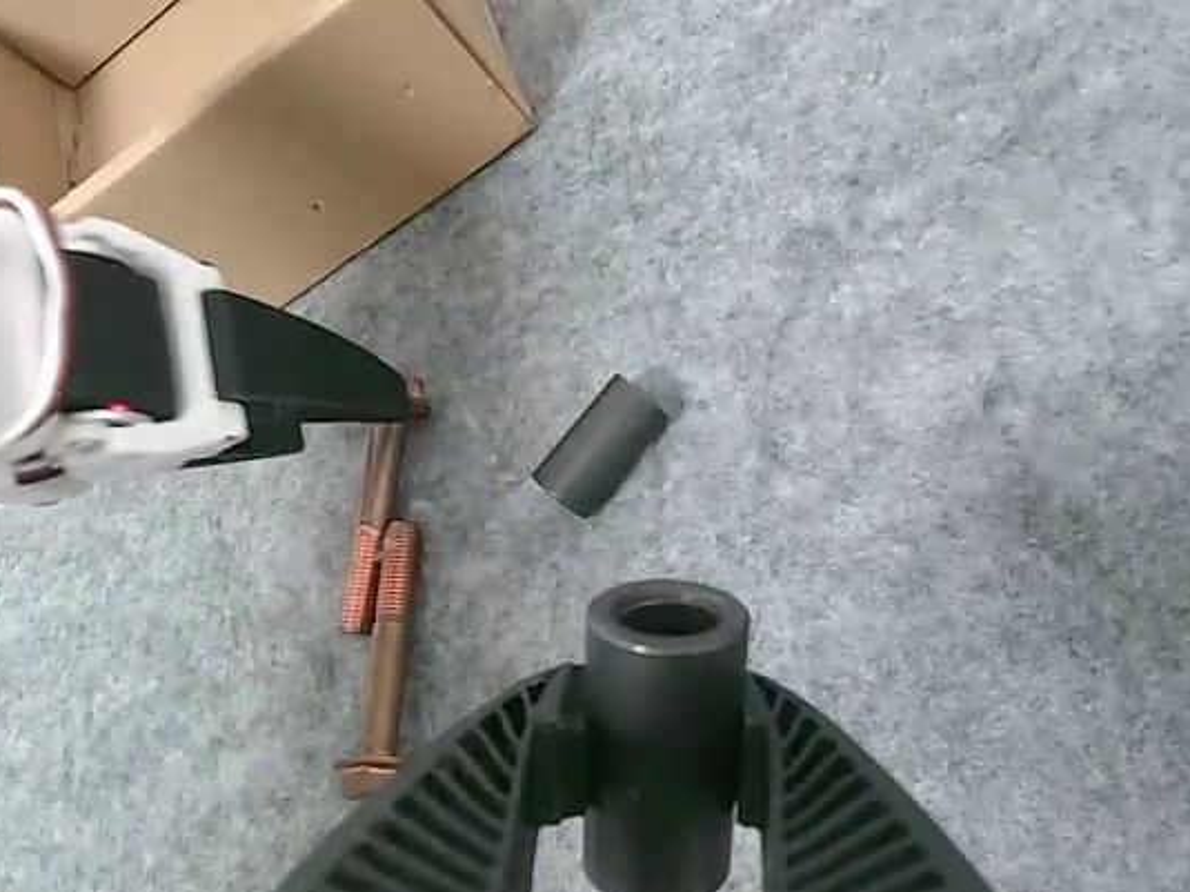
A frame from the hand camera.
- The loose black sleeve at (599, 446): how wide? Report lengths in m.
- around 0.018 m
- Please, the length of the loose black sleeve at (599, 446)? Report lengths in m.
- around 0.034 m
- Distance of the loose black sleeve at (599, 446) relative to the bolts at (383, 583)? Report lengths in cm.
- around 7.2 cm
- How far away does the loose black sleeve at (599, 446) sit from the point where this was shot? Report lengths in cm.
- around 24.8 cm
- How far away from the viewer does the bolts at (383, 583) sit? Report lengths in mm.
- around 268 mm
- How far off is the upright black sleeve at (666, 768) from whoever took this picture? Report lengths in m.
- around 0.116 m
